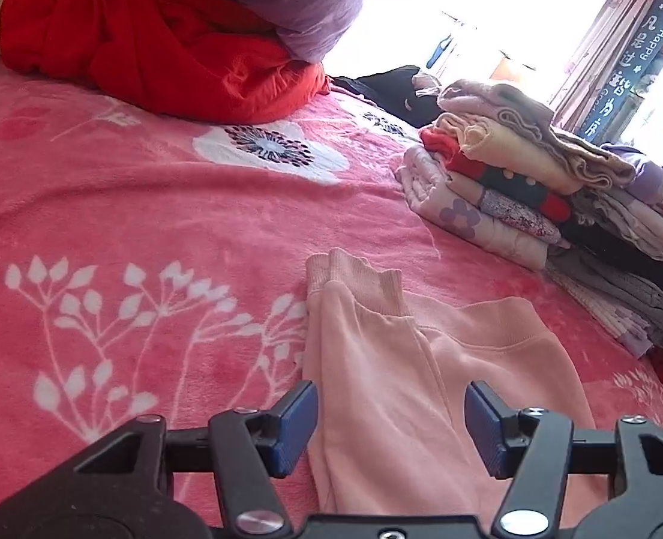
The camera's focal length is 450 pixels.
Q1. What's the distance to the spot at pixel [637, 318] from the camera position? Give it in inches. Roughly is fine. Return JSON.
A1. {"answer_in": 21}

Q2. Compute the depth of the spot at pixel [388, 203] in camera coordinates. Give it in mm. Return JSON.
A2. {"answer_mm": 530}

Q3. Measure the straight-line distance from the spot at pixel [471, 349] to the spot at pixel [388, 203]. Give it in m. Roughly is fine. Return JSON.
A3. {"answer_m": 0.24}

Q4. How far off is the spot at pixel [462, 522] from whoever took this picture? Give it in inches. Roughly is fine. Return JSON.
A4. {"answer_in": 2}

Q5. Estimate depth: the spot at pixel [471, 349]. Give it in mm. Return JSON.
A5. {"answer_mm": 343}

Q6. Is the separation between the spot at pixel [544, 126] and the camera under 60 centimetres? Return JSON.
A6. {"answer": true}

